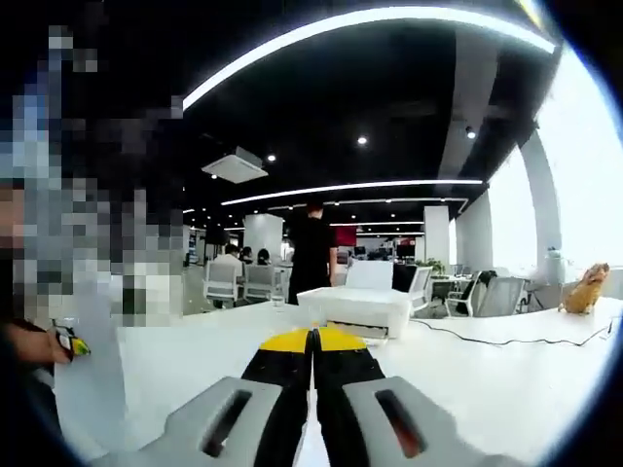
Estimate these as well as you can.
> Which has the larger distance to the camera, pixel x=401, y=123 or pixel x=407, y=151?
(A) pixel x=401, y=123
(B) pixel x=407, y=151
B
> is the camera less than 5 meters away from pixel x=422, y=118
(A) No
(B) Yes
B
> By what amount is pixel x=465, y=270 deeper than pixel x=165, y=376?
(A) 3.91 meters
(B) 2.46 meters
A
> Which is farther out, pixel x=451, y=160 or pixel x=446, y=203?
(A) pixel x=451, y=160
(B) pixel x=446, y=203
B
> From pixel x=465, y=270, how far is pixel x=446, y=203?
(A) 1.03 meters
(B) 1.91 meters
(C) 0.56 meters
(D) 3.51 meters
B
